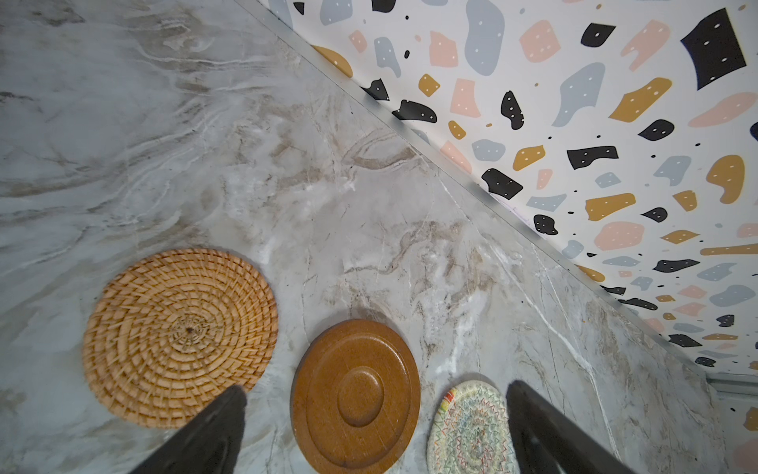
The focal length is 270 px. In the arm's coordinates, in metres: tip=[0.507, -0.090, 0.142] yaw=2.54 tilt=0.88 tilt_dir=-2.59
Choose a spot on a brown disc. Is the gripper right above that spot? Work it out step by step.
Brown disc: at (356, 389)
Spot straight below the gripper: (299, 374)
Gap right in the picture ≈ 0.048 m
Gap up in the picture ≈ -0.013 m
Picture right, in the arm's axes = (cos(yaw), sin(yaw)) = (cos(2.54), sin(2.54)) = (-0.824, 0.566)
Picture up, in the arm's axes = (-sin(yaw), cos(yaw)) = (-0.566, -0.824)
Move = gap right · picture right + gap up · picture up = 0.048 · (-0.824, 0.566) + (-0.013) · (-0.566, -0.824) = (-0.032, 0.038) m
Goal = tip + move = (0.507, -0.090) + (-0.032, 0.038) = (0.475, -0.052) m
Length of the move = √((-0.032)² + 0.038²) = 0.050 m
Lined up (within 0.02 m)? 0.050 ≥ 0.02, so no
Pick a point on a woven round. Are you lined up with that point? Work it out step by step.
Woven round: at (180, 336)
Spot straight below the gripper: (299, 374)
Gap right in the picture ≈ -0.077 m
Gap up in the picture ≈ 0.024 m
Picture right, in the arm's axes = (cos(yaw), sin(yaw)) = (cos(2.54), sin(2.54)) = (-0.824, 0.566)
Picture up, in the arm's axes = (-sin(yaw), cos(yaw)) = (-0.566, -0.824)
Move = gap right · picture right + gap up · picture up = -0.077 · (-0.824, 0.566) + 0.024 · (-0.566, -0.824) = (0.050, -0.063) m
Goal = tip + move = (0.507, -0.090) + (0.050, -0.063) = (0.557, -0.153) m
Length of the move = √(0.050² + (-0.063)²) = 0.080 m
Lined up (within 0.02 m)? 0.080 ≥ 0.02, so no
